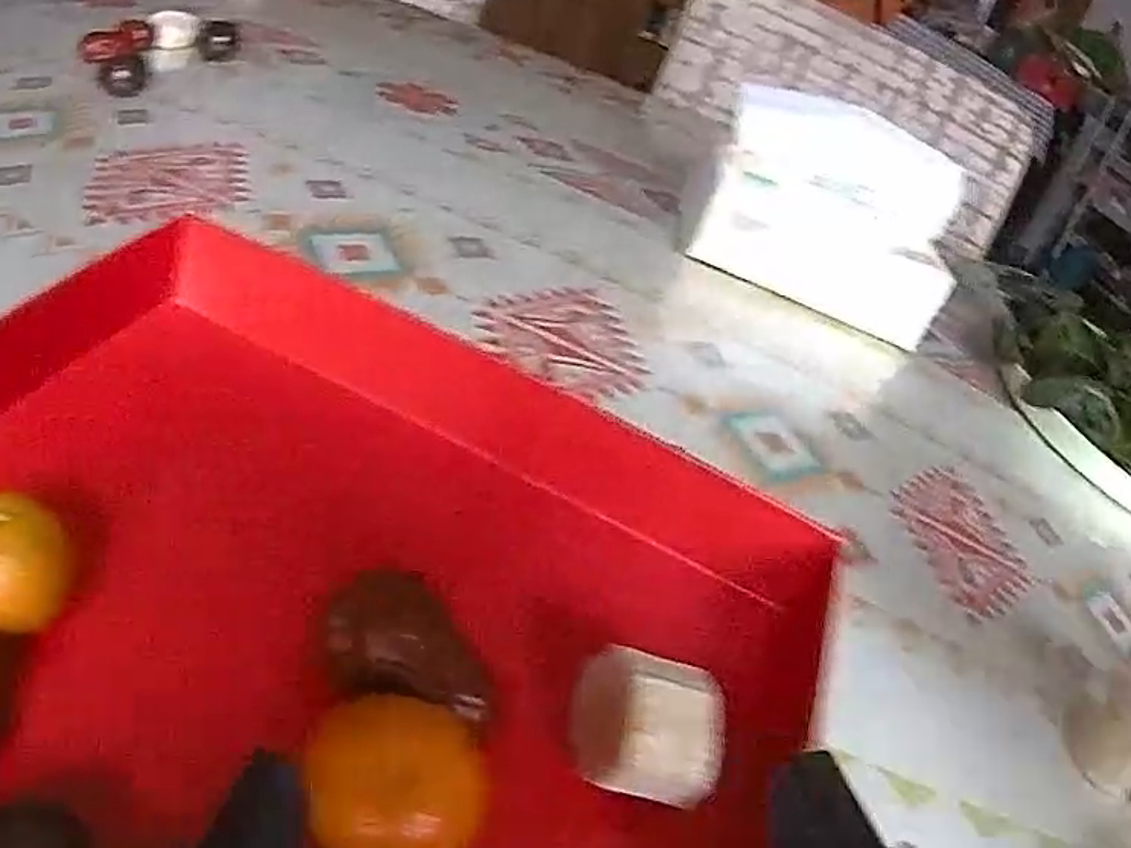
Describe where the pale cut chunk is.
The pale cut chunk is inside the red tray, to the right of an orange round object.
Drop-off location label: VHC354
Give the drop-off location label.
VHC354
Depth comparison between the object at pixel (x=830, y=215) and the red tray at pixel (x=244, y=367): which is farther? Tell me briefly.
The object at pixel (x=830, y=215) lies farther out.
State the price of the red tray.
Can't tell from the photo.
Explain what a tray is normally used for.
A tray is normally used for holding or carrying small items together.
